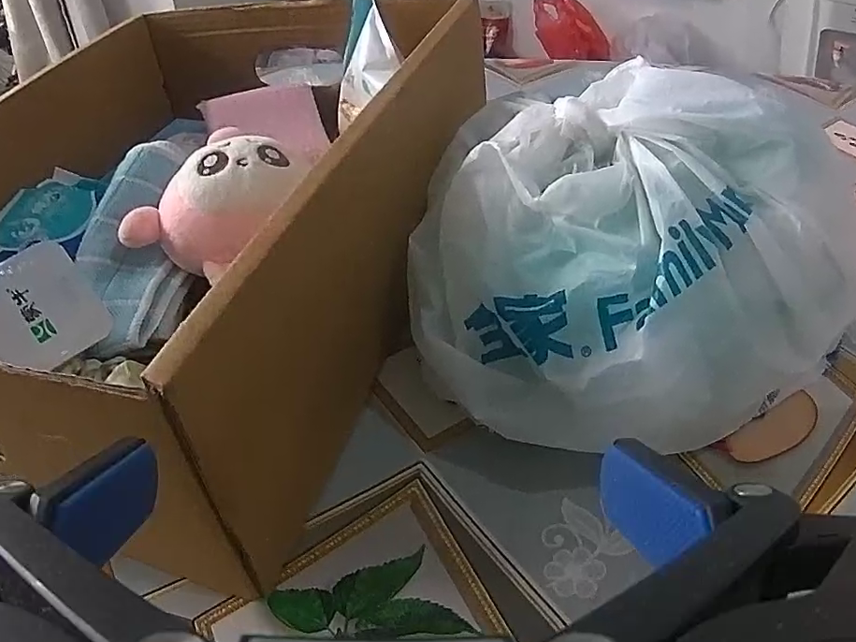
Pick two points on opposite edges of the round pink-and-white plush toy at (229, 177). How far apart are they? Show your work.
Actual size ≈ 8.2 cm
Opposite edges: (167, 252), (264, 136)
Apparent size = √((264 − 167)² + (252 − 136)²) = 151 px
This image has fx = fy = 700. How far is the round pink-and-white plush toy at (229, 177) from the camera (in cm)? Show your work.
Distance from the camera = focal length × actual size / apparent size = 700 × 8.2 / 151 = 38.0 cm
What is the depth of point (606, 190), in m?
0.267
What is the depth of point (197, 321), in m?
0.194
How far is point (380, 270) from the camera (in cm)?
31.4
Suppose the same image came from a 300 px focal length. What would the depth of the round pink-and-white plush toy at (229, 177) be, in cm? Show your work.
Distance from the camera = focal length × actual size / apparent size = 300 × 8.2 / 151 = 16.3 cm
